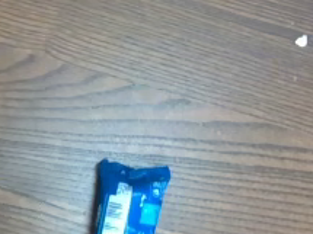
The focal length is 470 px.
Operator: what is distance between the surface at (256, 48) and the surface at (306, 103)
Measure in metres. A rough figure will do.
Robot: 0.07m
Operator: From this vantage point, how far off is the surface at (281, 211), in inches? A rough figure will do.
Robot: 18in
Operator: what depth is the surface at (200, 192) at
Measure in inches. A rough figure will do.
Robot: 17in
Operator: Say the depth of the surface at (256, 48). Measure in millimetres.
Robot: 475mm
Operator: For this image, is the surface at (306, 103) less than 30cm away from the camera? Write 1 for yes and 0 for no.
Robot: 0
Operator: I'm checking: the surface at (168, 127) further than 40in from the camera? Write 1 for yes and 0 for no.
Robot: 0
